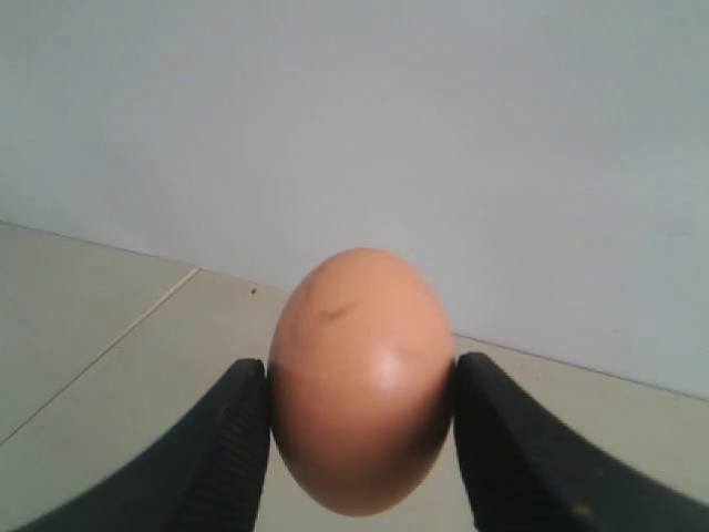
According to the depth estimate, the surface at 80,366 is 0.575 m from the camera.
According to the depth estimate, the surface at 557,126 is 0.241 m from the camera.
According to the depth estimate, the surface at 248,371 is 0.108 m from the camera.
